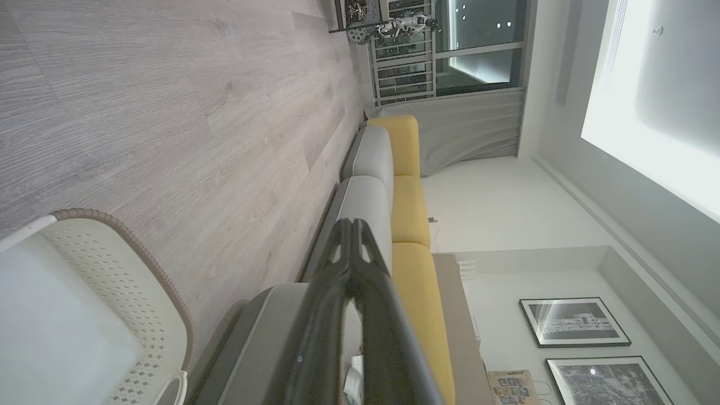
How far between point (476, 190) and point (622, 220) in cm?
141.2

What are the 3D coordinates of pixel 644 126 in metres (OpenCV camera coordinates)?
(2.445, -0.560, 2.221)

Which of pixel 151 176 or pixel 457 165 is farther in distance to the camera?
pixel 457 165

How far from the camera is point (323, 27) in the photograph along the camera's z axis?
1963mm

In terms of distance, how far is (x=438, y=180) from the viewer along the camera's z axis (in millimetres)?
3756

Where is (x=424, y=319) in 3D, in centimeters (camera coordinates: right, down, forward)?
(38.0, 72.5, 156.2)

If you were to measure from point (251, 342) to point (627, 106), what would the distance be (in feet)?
11.277

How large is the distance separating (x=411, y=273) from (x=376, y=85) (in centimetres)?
292.2

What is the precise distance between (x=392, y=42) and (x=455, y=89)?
1090mm

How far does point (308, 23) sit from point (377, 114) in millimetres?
2139

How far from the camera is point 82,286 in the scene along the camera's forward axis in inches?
14.02

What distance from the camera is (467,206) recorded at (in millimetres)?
3117

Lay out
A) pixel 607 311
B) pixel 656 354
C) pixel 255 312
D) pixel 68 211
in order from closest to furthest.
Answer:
pixel 68 211 → pixel 255 312 → pixel 656 354 → pixel 607 311

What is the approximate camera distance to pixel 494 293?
2.408m

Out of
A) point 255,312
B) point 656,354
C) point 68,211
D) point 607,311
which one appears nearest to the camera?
point 68,211

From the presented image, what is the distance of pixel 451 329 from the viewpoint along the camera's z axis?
1.802 metres

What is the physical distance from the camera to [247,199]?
883 millimetres

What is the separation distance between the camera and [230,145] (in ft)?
2.660

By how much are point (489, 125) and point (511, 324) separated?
8.623 feet

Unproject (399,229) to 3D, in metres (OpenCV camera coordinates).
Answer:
(0.352, 0.314, 2.330)

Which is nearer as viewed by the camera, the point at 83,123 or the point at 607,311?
the point at 83,123

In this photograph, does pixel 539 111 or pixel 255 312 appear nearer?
pixel 255 312

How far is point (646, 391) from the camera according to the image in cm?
158.4
